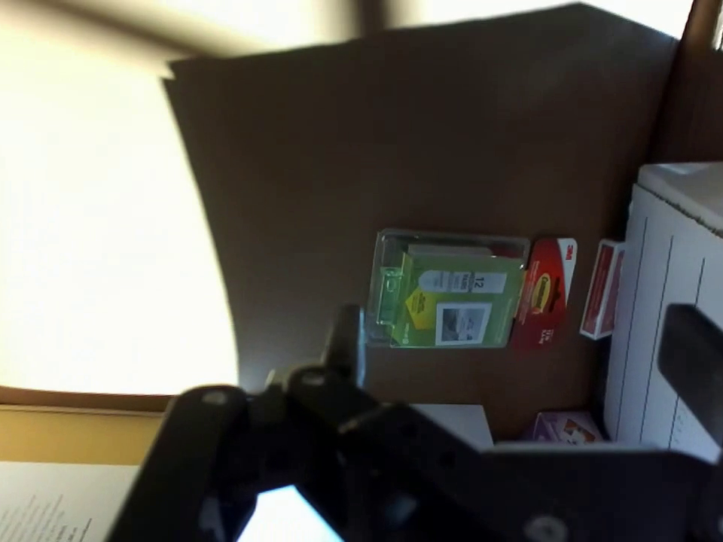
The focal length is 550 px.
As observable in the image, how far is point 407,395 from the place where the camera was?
1.594 ft

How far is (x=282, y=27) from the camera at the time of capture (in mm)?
385

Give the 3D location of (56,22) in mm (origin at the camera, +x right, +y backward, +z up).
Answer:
(-195, -376, 160)

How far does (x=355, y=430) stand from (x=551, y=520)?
3.5cm

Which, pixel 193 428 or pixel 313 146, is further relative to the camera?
pixel 313 146

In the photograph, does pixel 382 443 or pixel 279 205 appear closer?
pixel 382 443

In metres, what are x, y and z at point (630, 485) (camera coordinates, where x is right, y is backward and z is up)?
(0.043, -0.084, -0.034)

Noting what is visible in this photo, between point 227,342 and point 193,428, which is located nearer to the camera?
point 193,428

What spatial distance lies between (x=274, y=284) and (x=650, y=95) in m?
0.343

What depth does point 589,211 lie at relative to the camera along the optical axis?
1.458 feet

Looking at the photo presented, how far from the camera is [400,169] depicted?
41.7cm

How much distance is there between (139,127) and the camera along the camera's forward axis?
396 millimetres

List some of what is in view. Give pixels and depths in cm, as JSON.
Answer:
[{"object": "green pack", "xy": [446, 293], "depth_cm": 43.1}]

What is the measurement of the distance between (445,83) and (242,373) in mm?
279

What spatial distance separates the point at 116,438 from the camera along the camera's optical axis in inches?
17.67

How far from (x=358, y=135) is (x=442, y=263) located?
0.115m

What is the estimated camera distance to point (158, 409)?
463 mm

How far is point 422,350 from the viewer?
0.467 metres
